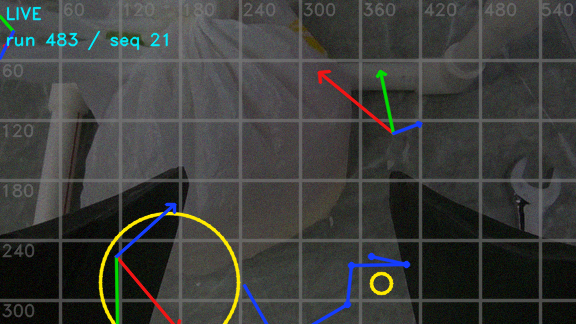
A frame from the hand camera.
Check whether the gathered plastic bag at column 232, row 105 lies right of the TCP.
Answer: no
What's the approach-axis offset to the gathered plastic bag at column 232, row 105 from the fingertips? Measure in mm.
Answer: 56
